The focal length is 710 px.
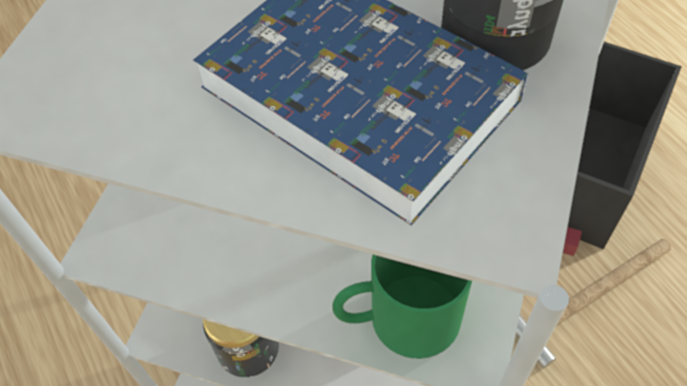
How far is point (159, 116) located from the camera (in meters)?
0.54

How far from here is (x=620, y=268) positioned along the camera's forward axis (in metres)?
1.19

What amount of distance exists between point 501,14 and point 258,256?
14.03 inches

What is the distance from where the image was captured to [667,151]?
1.34m

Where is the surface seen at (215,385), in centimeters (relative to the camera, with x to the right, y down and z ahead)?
(-20.1, 30.3, 112.2)

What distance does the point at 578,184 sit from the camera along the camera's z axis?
3.714ft

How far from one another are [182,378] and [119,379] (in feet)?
0.34

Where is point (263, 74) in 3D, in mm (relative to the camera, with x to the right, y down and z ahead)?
(-58, -86, 516)

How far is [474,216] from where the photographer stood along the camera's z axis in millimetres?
479

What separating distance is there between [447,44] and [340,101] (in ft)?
0.31

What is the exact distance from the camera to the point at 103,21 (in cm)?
59.6

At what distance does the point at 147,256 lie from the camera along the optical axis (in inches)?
28.83

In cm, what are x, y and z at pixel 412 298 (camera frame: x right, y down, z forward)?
(6.7, 10.2, 69.1)

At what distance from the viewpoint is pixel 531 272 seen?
455 millimetres

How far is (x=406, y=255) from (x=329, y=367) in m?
0.47

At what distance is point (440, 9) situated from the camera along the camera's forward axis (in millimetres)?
589
